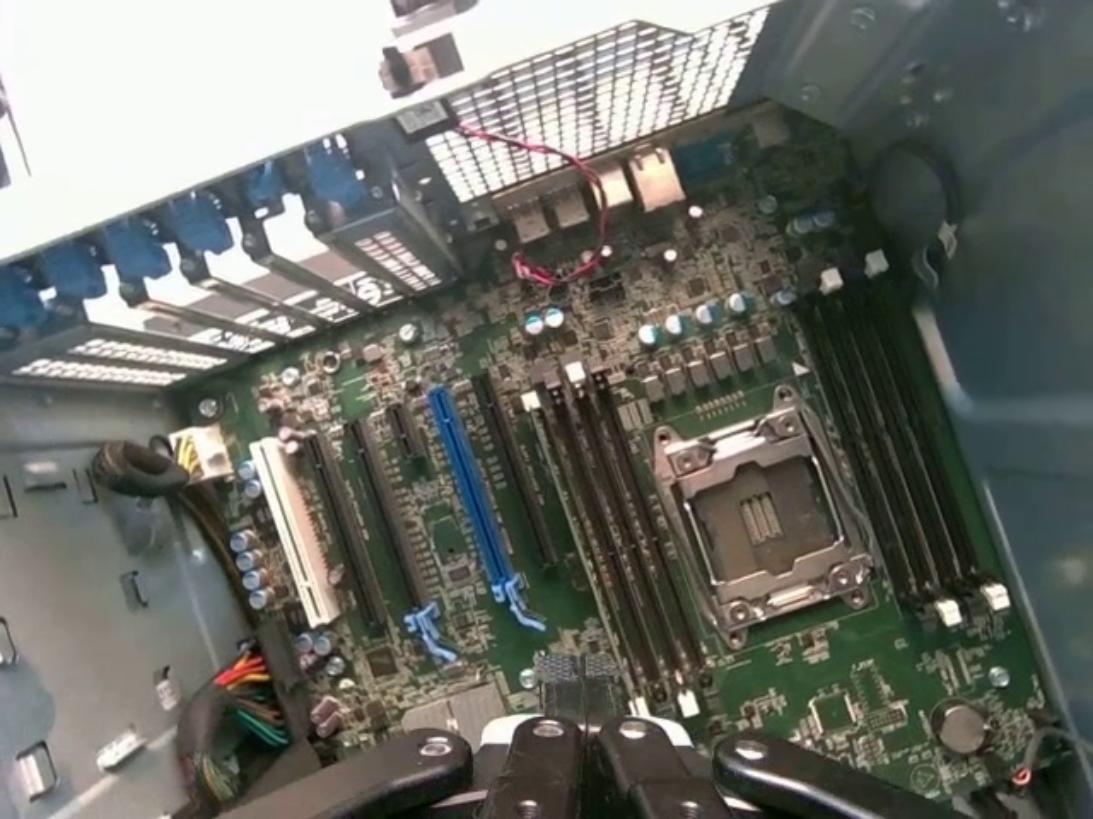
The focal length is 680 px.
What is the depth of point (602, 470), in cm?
29.8
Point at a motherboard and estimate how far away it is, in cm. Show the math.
Position in the image: (673, 464)
Edges: (300, 653), (946, 421)
Apparent size = √((946 − 300)² + (653 − 421)²) = 686 px
True size ≈ 30.6 cm
Depth = focal length × true size / apparent size = 680 × 30.6 / 686 = 30.3 cm
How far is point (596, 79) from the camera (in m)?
0.21
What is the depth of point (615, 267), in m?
0.30
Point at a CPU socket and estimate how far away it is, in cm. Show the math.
Position in the image: (757, 507)
Edges: (733, 425), (796, 609)
Apparent size = √((796 − 733)² + (609 − 425)²) = 194 px
True size ≈ 8.5 cm
Depth = focal length × true size / apparent size = 680 × 8.5 / 194 = 29.8 cm
